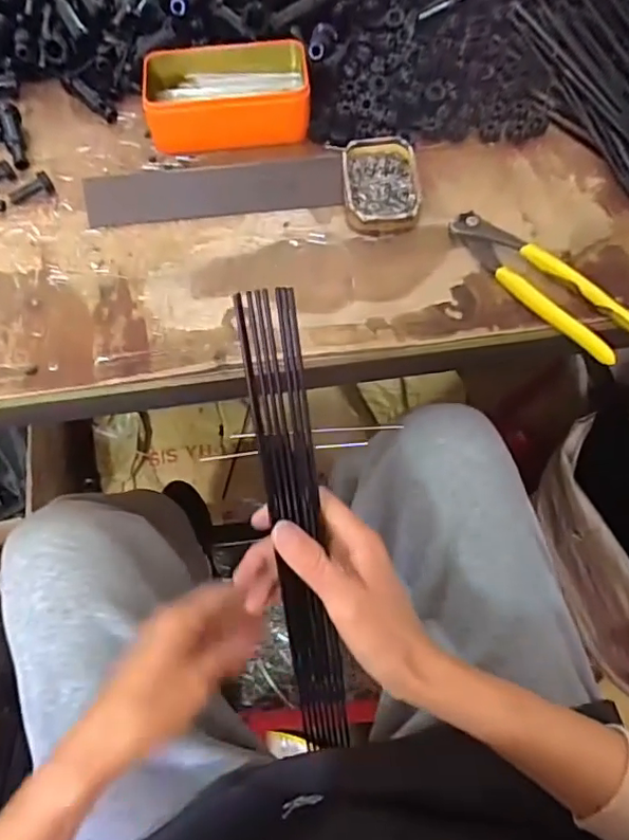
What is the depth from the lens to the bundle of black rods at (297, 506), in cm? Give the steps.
Edges: (261, 290), (324, 749)
Physical size across the view ≈ 29.9 cm
Apparent size = √((324 - 261)² + (749 - 290)²) = 463 px
Focal length ≈ 590 px
Depth = focal length · physical size / apparent size = 590 · 29.9 / 463 = 38.1 cm
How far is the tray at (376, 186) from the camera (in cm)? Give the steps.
Edges: (381, 138), (381, 234)
Physical size across the view ≈ 8.1 cm
Apparent size = 234 - 138 = 96 px
Depth = focal length · physical size / apparent size = 590 · 8.1 / 96 = 49.8 cm
